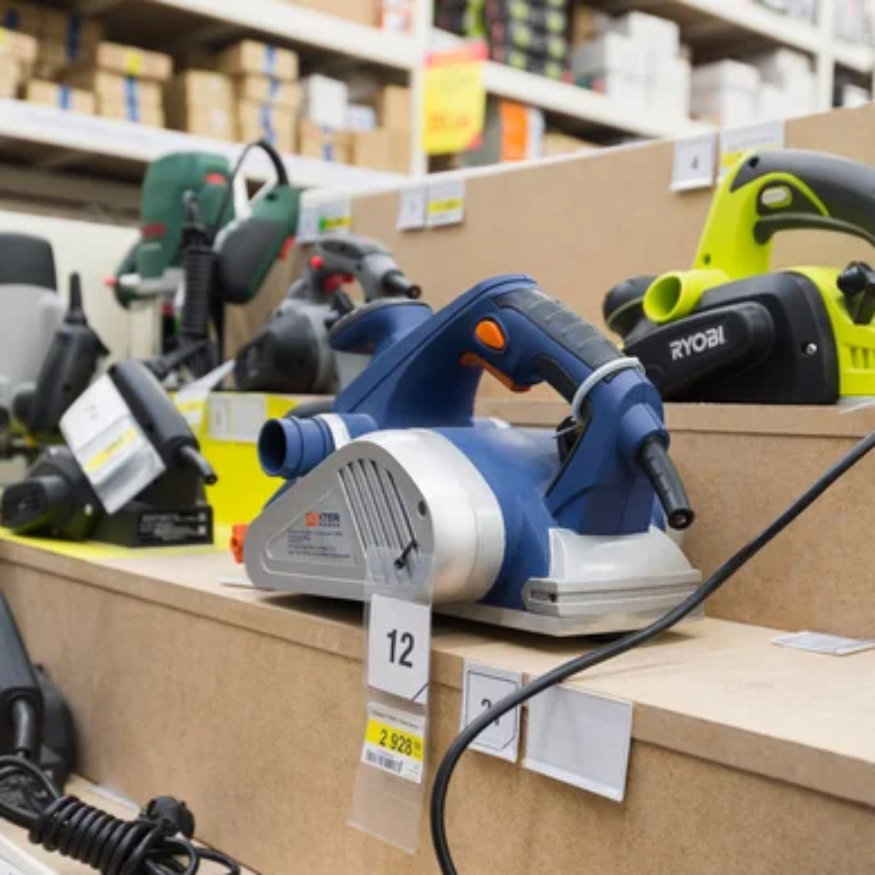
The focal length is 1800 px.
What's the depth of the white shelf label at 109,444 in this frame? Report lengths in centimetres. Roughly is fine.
around 143 cm
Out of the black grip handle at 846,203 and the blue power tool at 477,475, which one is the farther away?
the black grip handle
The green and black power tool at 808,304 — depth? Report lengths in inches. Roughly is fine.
around 47 in
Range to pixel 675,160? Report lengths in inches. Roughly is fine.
around 60 in
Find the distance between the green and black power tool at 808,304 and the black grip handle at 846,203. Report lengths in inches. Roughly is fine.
around 4 in
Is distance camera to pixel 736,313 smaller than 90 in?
yes
